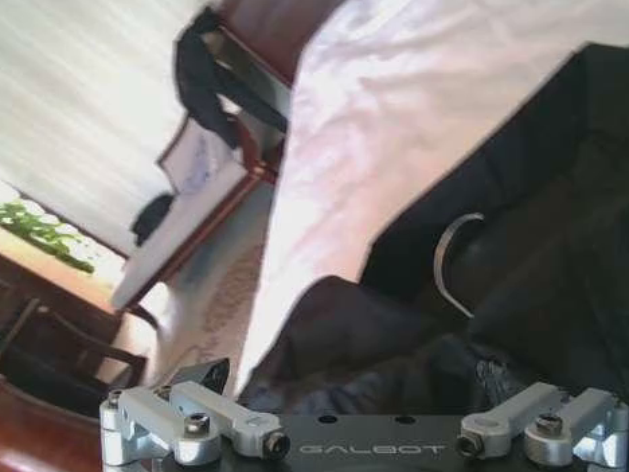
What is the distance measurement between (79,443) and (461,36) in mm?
627

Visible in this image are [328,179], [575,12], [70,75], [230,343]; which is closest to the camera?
[575,12]

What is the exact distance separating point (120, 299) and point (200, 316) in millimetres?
809

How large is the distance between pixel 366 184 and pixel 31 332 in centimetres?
316.7

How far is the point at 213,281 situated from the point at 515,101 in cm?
301.9

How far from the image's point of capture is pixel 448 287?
0.318 metres

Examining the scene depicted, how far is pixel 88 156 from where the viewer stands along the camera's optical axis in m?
3.880

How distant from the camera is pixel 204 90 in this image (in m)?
2.666

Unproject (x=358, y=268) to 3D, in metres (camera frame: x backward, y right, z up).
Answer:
(-0.478, 0.040, -0.029)

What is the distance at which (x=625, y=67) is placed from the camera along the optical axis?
26.2 cm

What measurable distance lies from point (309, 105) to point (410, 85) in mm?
416

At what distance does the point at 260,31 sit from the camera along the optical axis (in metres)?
2.821

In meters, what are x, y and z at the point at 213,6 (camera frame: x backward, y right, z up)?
(-2.788, -0.530, 1.206)

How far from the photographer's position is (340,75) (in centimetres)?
98.2

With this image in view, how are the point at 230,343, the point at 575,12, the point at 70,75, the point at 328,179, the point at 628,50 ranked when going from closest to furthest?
1. the point at 628,50
2. the point at 575,12
3. the point at 328,179
4. the point at 230,343
5. the point at 70,75

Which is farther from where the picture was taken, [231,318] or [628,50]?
[231,318]

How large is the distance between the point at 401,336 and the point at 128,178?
3974 mm

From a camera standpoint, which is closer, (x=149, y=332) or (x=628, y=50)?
(x=628, y=50)

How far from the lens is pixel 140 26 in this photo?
3.311 meters

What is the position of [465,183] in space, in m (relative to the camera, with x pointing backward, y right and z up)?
(-0.321, 0.093, 0.032)

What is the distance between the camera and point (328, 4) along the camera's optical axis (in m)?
2.684

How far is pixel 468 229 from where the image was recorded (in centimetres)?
32.5

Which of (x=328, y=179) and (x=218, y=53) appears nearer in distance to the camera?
(x=328, y=179)
